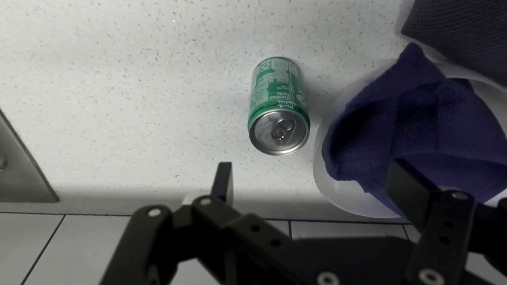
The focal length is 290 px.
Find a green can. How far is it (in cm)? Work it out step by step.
Position in the image: (279, 119)
Opposite edges: (249, 106), (305, 106)
Apparent size = 305 − 249 = 56 px
True size ≈ 5.0 cm
Depth = focal length × true size ÷ apparent size = 290 × 5.0 ÷ 56 = 25.9 cm
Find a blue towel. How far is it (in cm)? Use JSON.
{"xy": [418, 119], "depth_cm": 30.9}
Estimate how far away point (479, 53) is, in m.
0.288
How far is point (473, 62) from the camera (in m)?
0.301
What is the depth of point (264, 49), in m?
0.310
